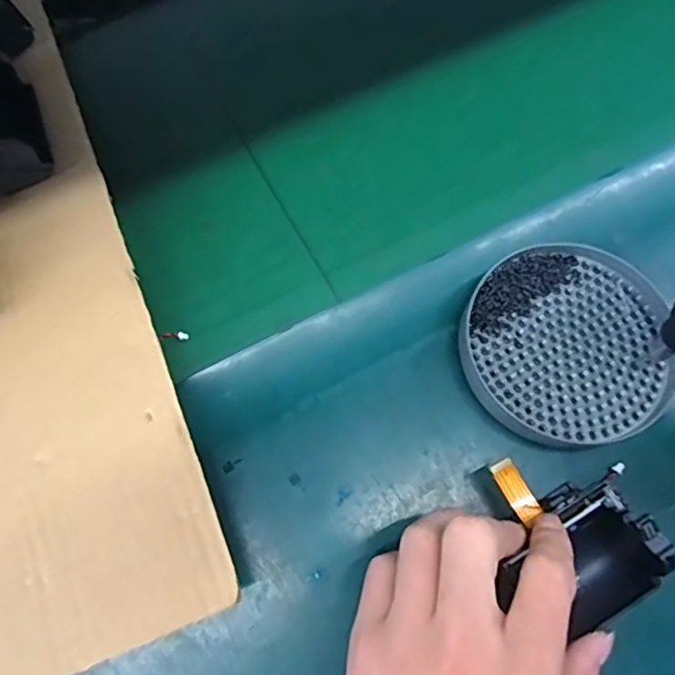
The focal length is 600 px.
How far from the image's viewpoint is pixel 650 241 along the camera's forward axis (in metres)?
0.388

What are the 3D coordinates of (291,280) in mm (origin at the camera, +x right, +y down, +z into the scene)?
(-30, -36, 379)

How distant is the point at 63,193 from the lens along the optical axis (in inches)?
12.84

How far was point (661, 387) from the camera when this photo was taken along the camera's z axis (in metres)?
0.346

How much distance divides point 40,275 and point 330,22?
0.419m

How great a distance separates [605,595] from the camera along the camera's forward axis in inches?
11.93

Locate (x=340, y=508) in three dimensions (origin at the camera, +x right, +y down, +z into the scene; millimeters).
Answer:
(1, 92, 323)

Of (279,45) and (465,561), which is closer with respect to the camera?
(465,561)

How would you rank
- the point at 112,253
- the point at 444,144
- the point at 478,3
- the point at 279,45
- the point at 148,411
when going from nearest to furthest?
the point at 148,411
the point at 112,253
the point at 444,144
the point at 279,45
the point at 478,3

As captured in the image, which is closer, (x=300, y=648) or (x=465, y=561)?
(x=465, y=561)

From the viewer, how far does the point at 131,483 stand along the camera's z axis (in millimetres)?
269

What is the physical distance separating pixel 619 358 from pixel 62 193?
1.065 ft

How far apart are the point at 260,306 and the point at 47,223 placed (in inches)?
5.14

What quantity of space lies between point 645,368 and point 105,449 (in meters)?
0.290

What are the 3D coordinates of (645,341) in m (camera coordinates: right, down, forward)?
(0.171, 0.002, 0.353)

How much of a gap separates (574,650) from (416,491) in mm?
99

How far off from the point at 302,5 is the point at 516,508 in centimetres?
48.9

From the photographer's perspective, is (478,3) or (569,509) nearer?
(569,509)

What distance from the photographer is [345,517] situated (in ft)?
1.056

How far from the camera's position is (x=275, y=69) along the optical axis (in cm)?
57.6

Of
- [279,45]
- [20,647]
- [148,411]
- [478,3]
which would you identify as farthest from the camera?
[478,3]

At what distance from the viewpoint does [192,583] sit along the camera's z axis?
25.5 centimetres

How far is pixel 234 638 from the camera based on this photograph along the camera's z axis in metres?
0.298
